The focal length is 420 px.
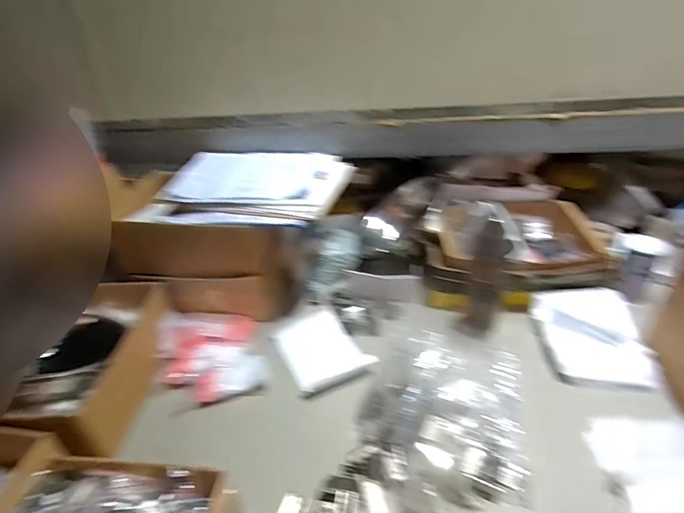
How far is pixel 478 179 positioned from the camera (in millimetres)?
1020

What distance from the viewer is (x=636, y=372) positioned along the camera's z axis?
2.275 ft

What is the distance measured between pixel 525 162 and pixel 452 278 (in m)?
0.376

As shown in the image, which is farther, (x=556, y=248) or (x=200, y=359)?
(x=556, y=248)

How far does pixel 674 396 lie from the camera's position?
646mm

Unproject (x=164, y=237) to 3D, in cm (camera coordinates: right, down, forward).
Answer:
(-33.7, -3.6, 79.2)

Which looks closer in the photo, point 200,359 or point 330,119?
point 200,359

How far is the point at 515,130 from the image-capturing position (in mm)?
952

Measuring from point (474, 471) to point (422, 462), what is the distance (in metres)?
0.070

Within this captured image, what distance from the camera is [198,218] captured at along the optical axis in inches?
31.79

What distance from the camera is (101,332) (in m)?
0.864

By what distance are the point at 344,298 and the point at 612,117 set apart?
27.02 inches

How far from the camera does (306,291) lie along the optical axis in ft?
3.085

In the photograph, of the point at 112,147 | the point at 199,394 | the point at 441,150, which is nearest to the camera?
the point at 199,394

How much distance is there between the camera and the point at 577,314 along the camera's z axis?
2.558ft

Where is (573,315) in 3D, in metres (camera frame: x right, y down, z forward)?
(0.433, 0.111, 0.779)

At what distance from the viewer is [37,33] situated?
762 mm

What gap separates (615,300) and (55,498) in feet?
2.987

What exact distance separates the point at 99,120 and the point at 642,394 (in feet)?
3.733

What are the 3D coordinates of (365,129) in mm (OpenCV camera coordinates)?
(54, -295, 966)

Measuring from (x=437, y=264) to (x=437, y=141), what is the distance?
33.1cm

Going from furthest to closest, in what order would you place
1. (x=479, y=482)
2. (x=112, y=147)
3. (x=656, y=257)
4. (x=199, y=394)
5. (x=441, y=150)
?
1. (x=441, y=150)
2. (x=112, y=147)
3. (x=656, y=257)
4. (x=199, y=394)
5. (x=479, y=482)

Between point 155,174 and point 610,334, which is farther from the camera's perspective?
point 155,174
